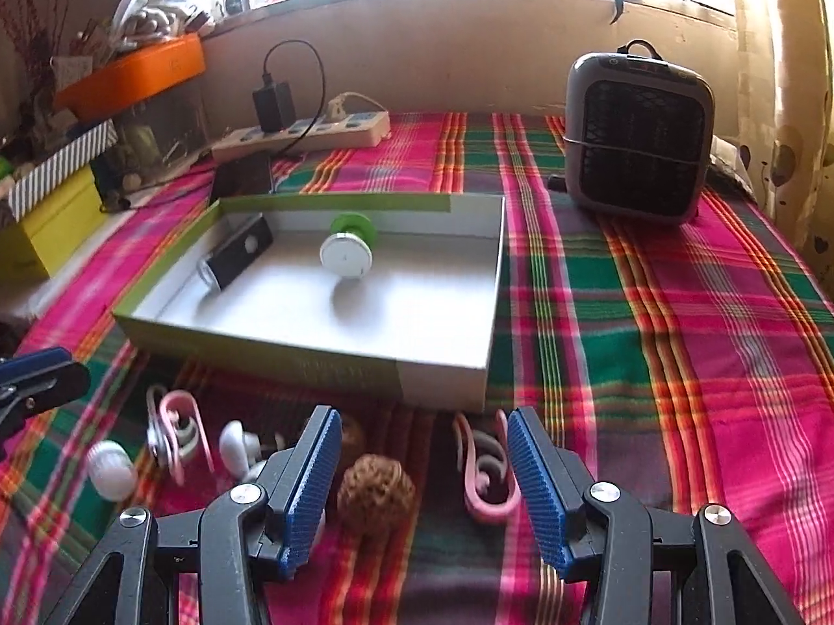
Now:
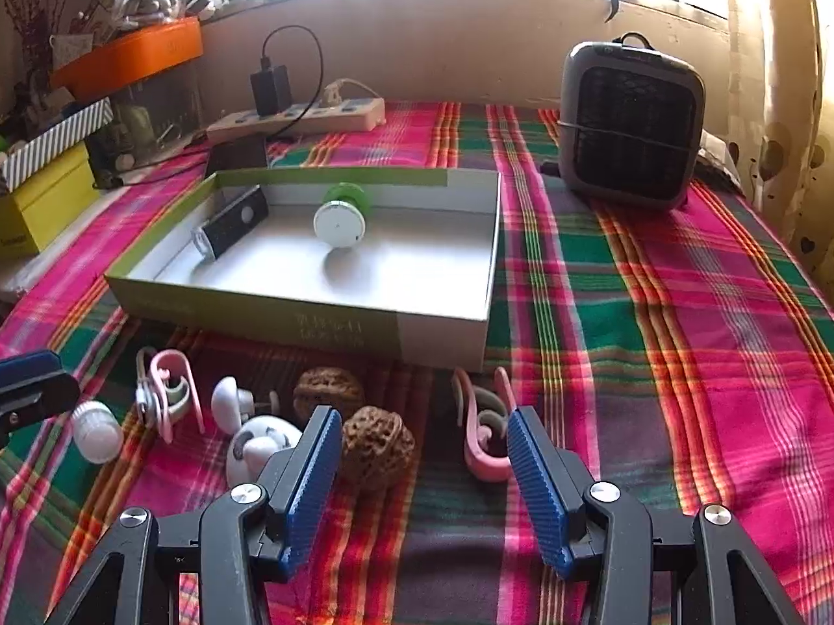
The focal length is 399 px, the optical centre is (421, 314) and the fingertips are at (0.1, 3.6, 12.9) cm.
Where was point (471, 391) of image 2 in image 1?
[471, 437]
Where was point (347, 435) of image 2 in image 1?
[348, 485]
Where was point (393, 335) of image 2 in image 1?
[395, 380]
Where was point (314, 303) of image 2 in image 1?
[315, 350]
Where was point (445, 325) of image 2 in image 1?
[446, 372]
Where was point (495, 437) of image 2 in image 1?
[493, 483]
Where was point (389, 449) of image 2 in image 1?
[389, 498]
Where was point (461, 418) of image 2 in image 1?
[460, 464]
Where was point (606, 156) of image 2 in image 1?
[614, 173]
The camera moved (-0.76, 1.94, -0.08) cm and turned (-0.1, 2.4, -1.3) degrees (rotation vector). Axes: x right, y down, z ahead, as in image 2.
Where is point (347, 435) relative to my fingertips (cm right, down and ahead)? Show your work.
Same point in image 1: (348, 485)
Lens distortion: too large to triangulate
Estimated depth ≈ 13.9 cm
Right of the camera ≈ -2.7 cm
Down from the camera ≈ 4.4 cm
From the fingertips = (right, down, depth) - fingertips = (-2.7, 4.4, 13.9) - (0.1, 3.6, 12.9) = (-2.8, 0.8, 1.0) cm
If I closed now, would that point be between the fingertips? maybe
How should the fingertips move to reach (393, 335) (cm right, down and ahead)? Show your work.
Same point in image 1: (395, 380)
Lens distortion: small
Without the rotation = (395, 380) rotated by (0.1, -2.4, 1.3) degrees = (377, 379)
Disparity in y = 379 - 335 = 44 px
Pixels from centre = 379 - 314 = 65 px
Depth = (focal length * move down - pixels from centre * move ahead) / disparity = (399 * 1.94 - 65 * (-0.08)) / 44 = (774.06 - (-5.2)) / 44 = 779.26 / 44 = 17.7 cm
Right of the camera = (x - centre x) * depth / focal length = (393 - 421) * 17.7 / 399 = -1.2 cm
Down from the camera = (y - centre y) * depth / focal length = (335 - 314) * 17.7 / 399 = 0.9 cm
From the fingertips = (right, down, depth) - fingertips = (-1.2, 0.9, 17.7) - (0.1, 3.6, 12.9) = (-1.3, -2.7, 4.8) cm
If I closed now, would that point be between the fingertips? no
